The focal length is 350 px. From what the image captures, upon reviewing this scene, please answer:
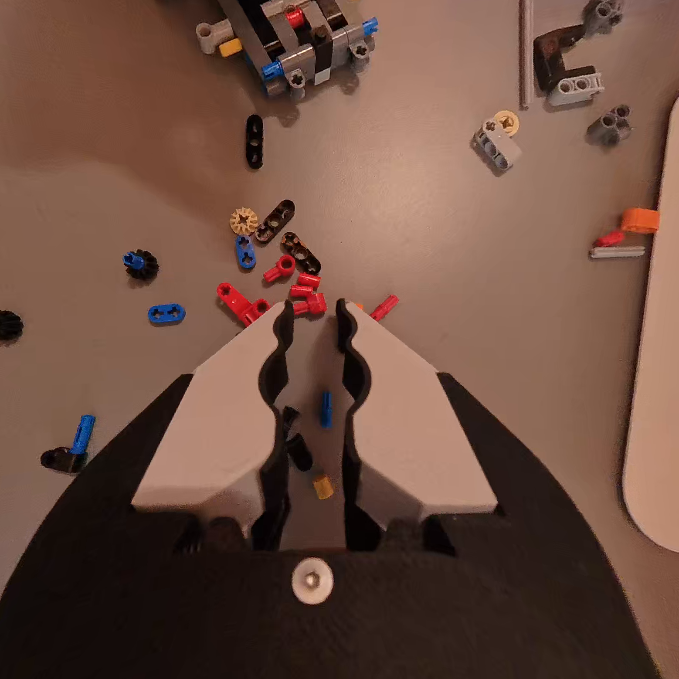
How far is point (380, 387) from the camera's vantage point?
91mm

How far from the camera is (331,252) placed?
0.165 m

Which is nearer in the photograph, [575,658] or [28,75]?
[575,658]

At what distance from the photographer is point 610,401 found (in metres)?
0.173

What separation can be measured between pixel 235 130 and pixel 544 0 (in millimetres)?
164

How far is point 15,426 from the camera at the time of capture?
0.147 metres

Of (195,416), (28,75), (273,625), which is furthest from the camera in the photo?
(28,75)

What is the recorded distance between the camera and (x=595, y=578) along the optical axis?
2.23 inches

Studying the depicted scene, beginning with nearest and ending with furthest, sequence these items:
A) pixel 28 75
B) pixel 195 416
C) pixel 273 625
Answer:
pixel 273 625
pixel 195 416
pixel 28 75

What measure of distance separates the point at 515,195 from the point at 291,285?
0.115m

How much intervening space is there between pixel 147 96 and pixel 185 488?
0.597 ft

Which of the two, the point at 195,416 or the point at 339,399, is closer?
the point at 195,416

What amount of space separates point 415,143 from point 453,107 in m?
0.026

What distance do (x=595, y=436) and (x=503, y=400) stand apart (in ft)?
0.151

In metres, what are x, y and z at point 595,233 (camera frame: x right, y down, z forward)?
(0.121, -0.051, 0.176)

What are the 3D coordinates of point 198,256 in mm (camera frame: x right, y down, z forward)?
(-66, -39, 159)

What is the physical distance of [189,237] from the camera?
15.8cm

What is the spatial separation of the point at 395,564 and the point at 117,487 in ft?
0.167

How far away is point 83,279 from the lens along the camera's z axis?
153mm

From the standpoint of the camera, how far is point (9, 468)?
0.480ft

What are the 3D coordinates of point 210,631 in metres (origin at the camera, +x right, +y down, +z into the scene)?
(-0.017, 0.037, 0.044)

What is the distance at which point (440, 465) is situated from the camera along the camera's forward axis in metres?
0.072
